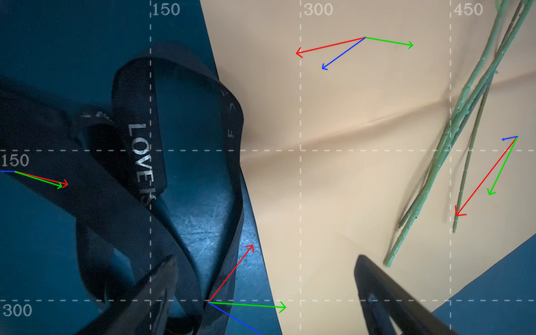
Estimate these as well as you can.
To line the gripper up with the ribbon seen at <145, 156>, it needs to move 81 mm left.
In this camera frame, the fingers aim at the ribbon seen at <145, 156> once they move up.
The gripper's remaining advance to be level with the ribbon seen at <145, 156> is 56 mm.
